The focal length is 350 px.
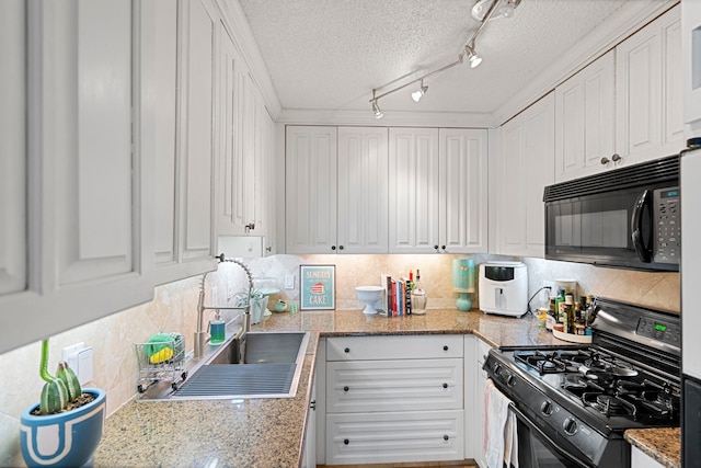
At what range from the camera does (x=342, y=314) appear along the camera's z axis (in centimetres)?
283

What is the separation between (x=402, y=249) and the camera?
109 inches

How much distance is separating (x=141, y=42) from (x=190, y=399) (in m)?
1.12

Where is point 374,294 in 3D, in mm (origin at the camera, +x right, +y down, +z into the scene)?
(186, 475, 2758)

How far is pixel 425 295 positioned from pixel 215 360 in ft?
5.75

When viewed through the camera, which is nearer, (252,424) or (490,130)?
(252,424)

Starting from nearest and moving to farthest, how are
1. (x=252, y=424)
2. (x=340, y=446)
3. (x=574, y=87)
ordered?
(x=252, y=424), (x=574, y=87), (x=340, y=446)

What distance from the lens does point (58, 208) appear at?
441 mm

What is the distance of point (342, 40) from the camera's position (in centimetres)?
171

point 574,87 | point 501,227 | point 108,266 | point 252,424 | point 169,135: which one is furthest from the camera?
point 501,227

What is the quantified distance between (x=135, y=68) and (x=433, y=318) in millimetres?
2484

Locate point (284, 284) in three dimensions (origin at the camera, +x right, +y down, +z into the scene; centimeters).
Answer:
(-56, 43, 297)

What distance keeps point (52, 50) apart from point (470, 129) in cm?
280

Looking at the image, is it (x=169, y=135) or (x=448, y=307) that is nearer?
(x=169, y=135)

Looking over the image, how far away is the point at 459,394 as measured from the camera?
2.36m

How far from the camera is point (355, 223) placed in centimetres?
275

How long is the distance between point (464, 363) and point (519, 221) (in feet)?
3.40

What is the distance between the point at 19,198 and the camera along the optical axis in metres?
0.40

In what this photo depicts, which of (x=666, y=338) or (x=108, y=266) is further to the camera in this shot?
(x=666, y=338)

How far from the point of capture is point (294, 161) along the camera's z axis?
2.72 meters

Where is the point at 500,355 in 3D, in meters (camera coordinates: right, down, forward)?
(0.78, 0.64, 1.83)

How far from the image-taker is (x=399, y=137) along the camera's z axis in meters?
2.77

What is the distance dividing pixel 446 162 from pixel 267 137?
1397 millimetres
